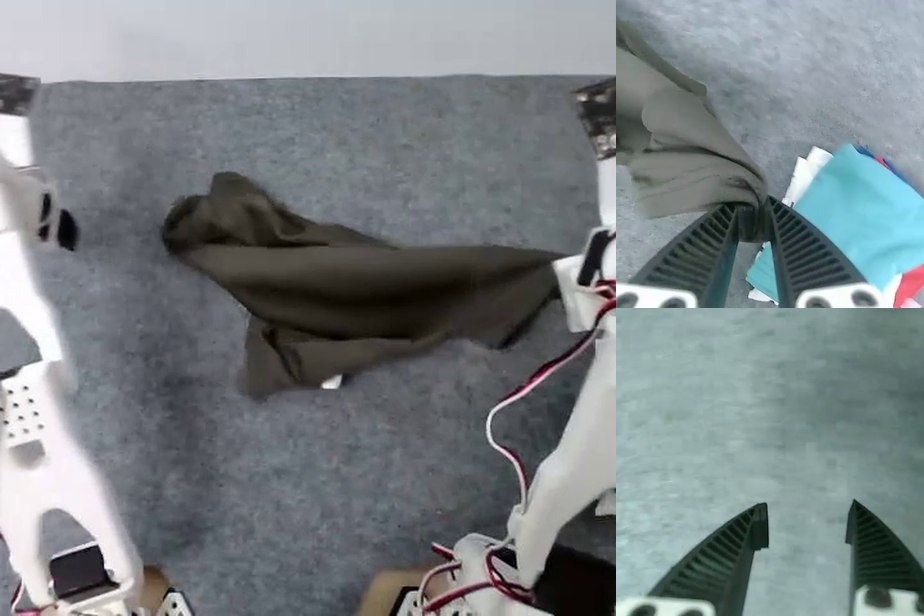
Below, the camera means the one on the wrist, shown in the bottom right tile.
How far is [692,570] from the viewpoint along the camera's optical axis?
0.304 feet

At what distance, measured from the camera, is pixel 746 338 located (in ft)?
0.530

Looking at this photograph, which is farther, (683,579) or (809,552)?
(809,552)

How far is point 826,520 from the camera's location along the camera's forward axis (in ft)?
0.608

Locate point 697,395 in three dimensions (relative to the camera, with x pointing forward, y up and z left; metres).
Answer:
(0.171, 0.039, 0.042)

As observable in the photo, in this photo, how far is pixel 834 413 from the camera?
167 millimetres

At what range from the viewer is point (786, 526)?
0.187 metres

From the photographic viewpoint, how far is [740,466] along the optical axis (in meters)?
0.180

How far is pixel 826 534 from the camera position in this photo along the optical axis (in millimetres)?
187

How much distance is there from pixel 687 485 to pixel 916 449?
0.140 m

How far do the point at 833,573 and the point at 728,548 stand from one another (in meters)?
0.115

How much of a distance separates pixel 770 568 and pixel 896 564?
0.120 meters

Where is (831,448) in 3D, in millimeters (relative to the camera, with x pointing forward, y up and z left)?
(173, 8, -37)

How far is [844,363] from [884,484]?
7.5 cm

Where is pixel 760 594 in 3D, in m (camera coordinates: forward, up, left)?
(0.202, -0.091, 0.006)

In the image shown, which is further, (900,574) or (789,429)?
(789,429)

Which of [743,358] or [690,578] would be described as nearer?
[690,578]

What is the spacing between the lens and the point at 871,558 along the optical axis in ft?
0.302

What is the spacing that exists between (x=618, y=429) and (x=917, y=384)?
176mm

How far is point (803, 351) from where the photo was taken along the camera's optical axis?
16.0 cm

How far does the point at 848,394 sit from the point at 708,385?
8.1 cm
